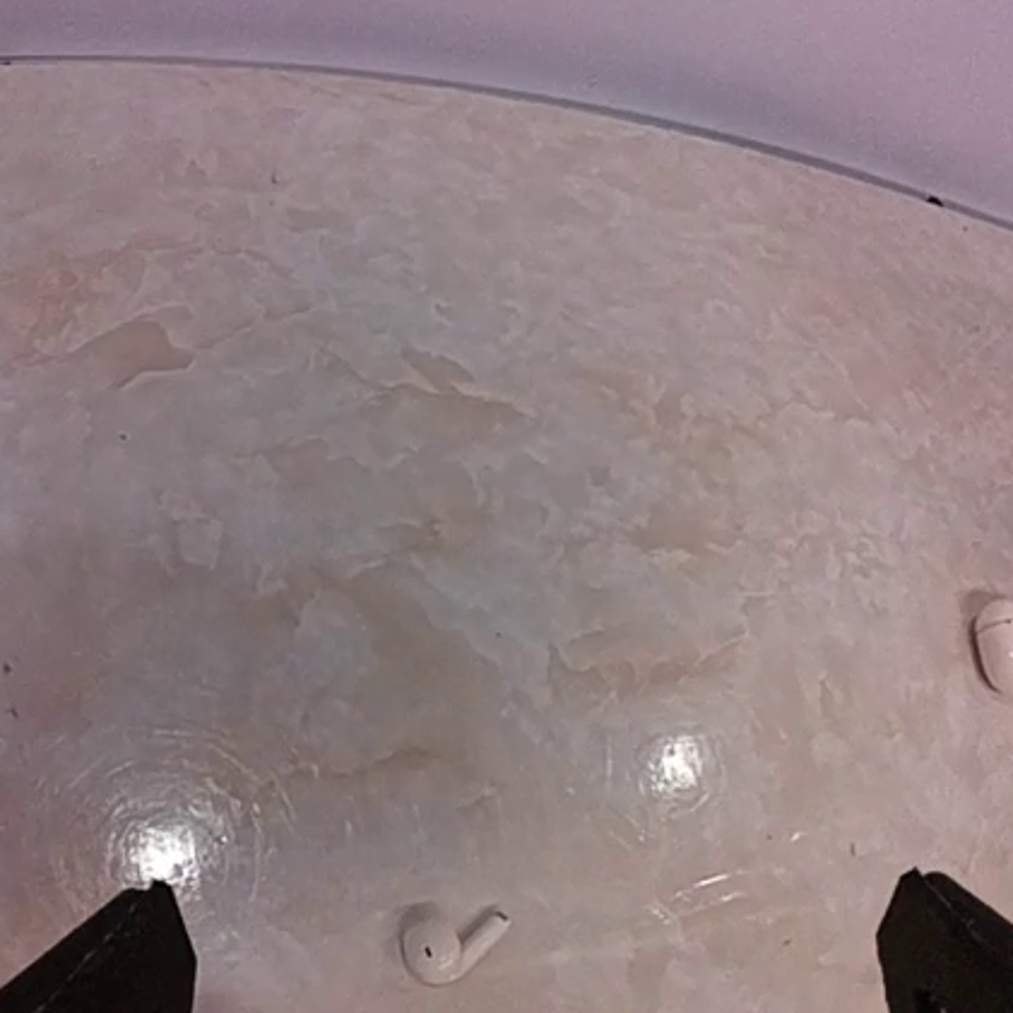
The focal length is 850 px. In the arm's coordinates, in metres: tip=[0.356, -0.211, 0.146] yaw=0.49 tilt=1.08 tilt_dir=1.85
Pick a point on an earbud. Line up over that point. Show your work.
Earbud: at (436, 956)
Where the gripper would land: (346, 976)
Gap right in the image ≈ 0.024 m
Gap up in the image ≈ 0.007 m
Image right, in the arm's axes = (cos(yaw), sin(yaw)) = (cos(0.49), sin(0.49)) = (0.882, 0.471)
Image up, in the arm's axes = (-sin(yaw), cos(yaw)) = (-0.471, 0.882)
Move = gap right * image right + gap up * image up = 0.024 * (0.882, 0.471) + 0.007 * (-0.471, 0.882) = (0.018, 0.017) m
Goal = tip + move = (0.356, -0.211) + (0.018, 0.017) = (0.374, -0.194) m
Length of the move = sqrt(0.018^2 + 0.017^2) = 0.025 m
Lined up already (within 0.02 m)? 0.025 >= 0.02, so no
